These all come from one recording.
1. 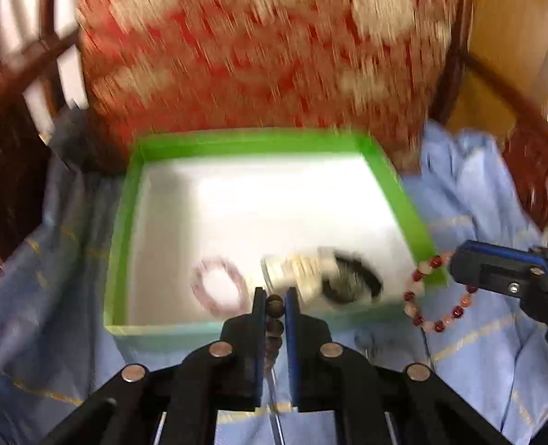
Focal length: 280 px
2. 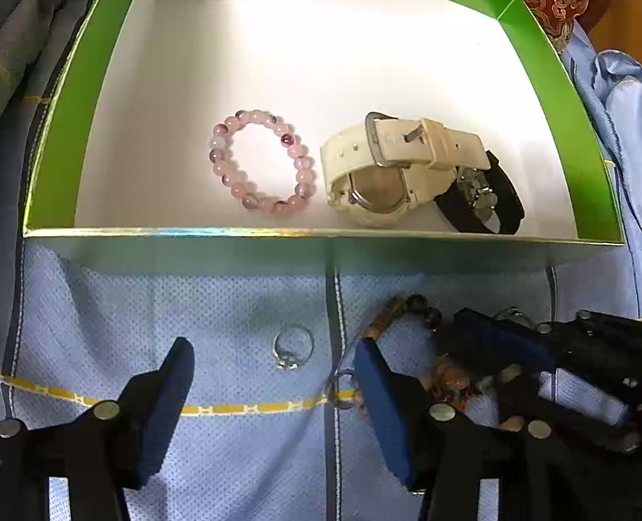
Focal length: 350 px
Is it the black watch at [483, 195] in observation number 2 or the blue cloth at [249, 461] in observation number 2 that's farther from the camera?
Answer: black watch
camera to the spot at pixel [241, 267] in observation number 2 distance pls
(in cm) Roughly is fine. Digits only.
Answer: 14
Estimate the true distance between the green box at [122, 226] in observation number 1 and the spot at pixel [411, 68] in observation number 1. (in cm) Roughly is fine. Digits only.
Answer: 34
